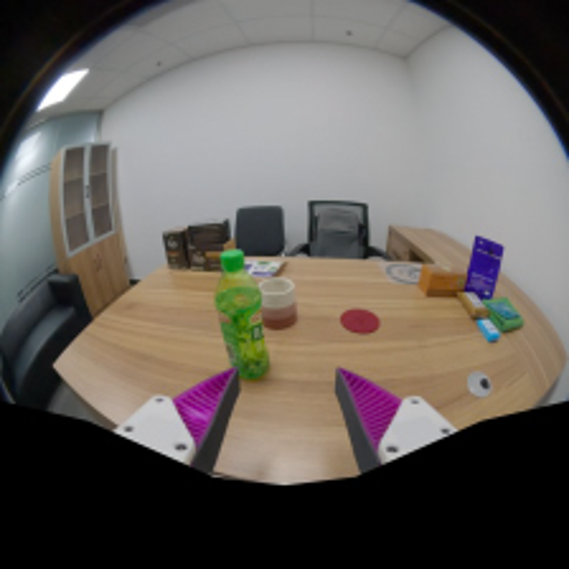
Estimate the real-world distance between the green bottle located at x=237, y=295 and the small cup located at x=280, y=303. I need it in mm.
160mm

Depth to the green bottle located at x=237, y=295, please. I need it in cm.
27.2cm

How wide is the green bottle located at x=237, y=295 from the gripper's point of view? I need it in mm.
54mm

